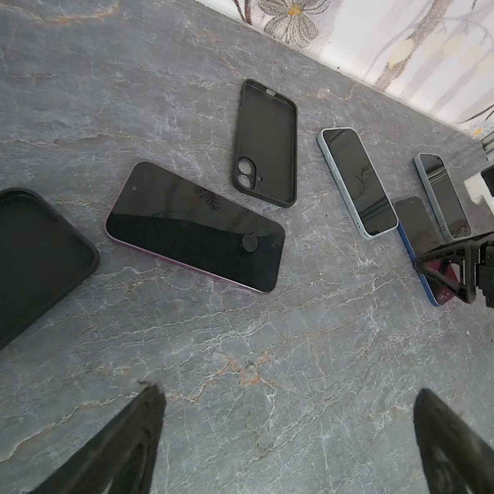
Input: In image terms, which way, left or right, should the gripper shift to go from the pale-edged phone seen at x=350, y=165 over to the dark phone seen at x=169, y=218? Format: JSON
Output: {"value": "left"}
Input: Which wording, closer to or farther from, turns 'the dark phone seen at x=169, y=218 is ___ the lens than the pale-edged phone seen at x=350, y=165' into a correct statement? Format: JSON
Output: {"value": "closer to"}
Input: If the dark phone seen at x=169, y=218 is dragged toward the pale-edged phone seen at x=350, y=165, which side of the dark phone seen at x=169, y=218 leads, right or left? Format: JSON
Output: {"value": "right"}
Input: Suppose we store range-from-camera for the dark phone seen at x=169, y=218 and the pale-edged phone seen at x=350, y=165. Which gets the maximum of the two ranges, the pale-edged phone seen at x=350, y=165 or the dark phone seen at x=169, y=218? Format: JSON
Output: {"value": "the pale-edged phone"}
